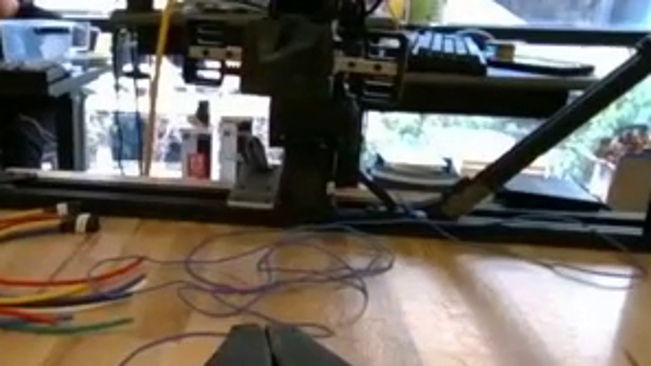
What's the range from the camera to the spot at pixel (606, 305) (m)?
The depth is 0.646 m.
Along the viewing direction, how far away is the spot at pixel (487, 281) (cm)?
67.7 cm from the camera.
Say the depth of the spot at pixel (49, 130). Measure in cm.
The spot at pixel (49, 130) sits about 251.0 cm away.
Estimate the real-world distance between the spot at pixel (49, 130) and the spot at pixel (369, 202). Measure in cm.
It comes to 199.4 cm.
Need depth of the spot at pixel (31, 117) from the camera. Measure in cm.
Around 245.6 cm.
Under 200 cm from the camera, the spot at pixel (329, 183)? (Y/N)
Y
